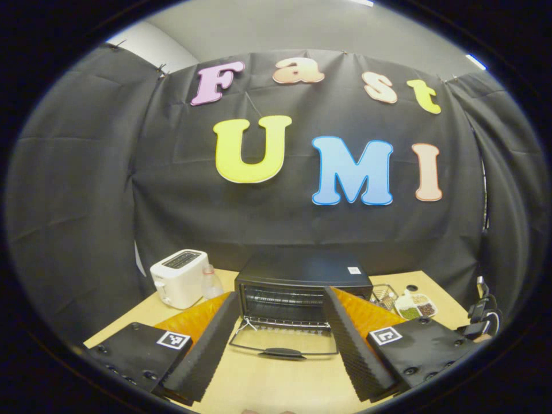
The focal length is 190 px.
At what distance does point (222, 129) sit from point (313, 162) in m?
0.434

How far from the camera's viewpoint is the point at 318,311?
0.467 meters

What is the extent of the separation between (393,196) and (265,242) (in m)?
0.606

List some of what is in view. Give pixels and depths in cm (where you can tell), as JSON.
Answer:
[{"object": "white toaster", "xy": [180, 277], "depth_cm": 47.7}, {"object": "pale wooden table", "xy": [275, 385]}, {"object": "boxy black electric oven", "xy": [304, 284], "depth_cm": 39.8}]

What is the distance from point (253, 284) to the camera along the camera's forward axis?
41.7cm

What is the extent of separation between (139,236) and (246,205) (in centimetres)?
74.1

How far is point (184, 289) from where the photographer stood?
0.487m

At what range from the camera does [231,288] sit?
26.09 inches

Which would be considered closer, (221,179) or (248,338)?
(248,338)

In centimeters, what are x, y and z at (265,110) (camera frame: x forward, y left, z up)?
(71.1, 4.4, 48.5)

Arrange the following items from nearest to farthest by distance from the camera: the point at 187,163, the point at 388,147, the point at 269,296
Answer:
the point at 269,296
the point at 388,147
the point at 187,163

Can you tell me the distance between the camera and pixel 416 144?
62.8 centimetres

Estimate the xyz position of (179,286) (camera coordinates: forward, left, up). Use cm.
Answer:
(47.0, 30.5, -28.0)

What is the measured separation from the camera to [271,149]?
721 millimetres

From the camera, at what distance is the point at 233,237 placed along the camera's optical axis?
0.794 metres

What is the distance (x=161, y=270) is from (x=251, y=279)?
1.024 feet

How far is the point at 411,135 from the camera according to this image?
62.7 centimetres

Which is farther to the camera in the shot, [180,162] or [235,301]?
[180,162]
